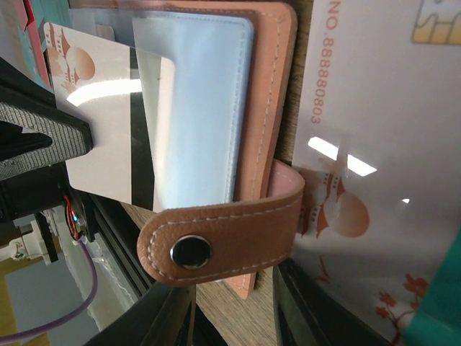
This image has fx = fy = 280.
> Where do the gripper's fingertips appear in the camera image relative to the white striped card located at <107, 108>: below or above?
below
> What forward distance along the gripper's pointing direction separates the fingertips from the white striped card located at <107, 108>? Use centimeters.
around 5.2 cm
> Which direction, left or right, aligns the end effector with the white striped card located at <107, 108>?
left
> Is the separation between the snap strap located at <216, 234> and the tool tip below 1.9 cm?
no
